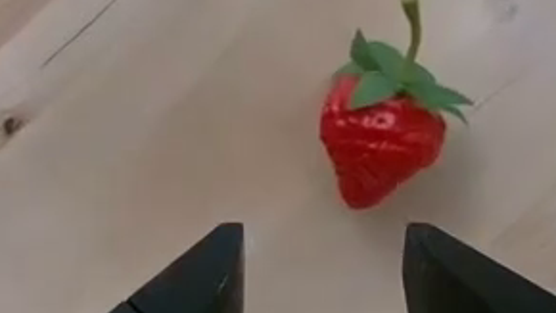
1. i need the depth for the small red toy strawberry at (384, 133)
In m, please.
About 0.149 m
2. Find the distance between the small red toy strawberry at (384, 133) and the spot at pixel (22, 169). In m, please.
About 0.098 m
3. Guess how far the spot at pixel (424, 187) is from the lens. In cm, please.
About 17.7 cm
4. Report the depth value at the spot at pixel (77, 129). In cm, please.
About 17.1 cm
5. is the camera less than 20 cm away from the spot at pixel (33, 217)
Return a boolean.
True
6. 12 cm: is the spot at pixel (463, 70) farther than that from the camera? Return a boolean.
True
